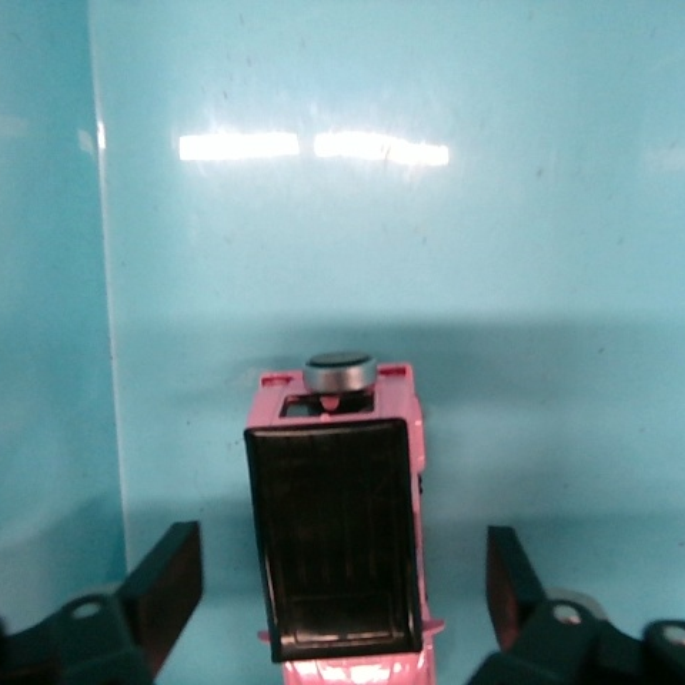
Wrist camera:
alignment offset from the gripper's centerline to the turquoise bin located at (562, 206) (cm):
right by 7.3, then up by 10.4
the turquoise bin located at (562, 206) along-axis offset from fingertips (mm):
38
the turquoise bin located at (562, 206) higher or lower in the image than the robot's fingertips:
higher
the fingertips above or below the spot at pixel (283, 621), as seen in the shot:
above
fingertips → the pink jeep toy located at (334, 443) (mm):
40
